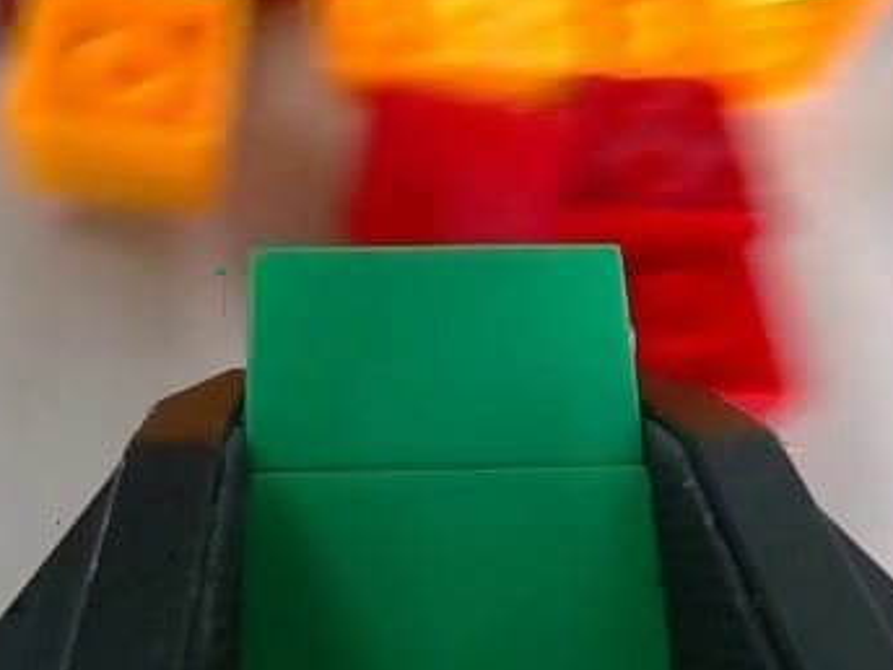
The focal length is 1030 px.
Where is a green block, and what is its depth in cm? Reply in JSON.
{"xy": [395, 357], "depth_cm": 8.5}
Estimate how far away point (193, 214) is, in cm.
17.1
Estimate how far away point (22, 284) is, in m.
0.162
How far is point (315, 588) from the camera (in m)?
0.079
